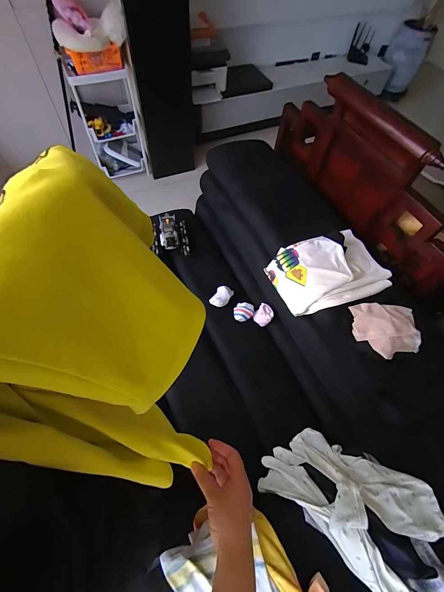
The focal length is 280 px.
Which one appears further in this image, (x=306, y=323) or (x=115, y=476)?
(x=306, y=323)

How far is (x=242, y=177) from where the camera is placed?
1.170 metres

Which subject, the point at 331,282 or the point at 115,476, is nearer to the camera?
the point at 115,476

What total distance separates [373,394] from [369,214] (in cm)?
62.6

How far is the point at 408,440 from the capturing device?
74.2cm

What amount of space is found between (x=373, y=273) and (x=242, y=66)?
1.939 metres

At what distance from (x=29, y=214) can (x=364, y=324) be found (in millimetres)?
777

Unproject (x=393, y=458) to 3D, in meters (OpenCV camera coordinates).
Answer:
(0.455, 0.432, 0.737)

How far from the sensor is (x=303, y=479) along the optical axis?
0.631 m

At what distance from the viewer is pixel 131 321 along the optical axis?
205mm

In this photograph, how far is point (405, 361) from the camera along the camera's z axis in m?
0.722

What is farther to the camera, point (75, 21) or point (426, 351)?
point (75, 21)

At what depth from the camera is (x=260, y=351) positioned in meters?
1.086

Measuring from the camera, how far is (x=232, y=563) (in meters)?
0.336

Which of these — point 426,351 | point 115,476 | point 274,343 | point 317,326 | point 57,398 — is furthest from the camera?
point 274,343

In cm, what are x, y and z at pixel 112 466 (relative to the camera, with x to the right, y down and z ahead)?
(-11.8, 18.3, 29.8)

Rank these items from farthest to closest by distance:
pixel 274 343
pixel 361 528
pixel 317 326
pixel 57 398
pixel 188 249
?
1. pixel 188 249
2. pixel 274 343
3. pixel 317 326
4. pixel 361 528
5. pixel 57 398

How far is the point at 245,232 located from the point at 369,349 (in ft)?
2.331

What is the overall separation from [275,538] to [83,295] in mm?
665

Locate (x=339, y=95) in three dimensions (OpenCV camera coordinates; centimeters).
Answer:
(38.0, -64.7, 89.7)

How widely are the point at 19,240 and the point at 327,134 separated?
3.835 feet

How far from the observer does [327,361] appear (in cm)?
86.4

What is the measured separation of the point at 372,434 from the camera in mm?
785
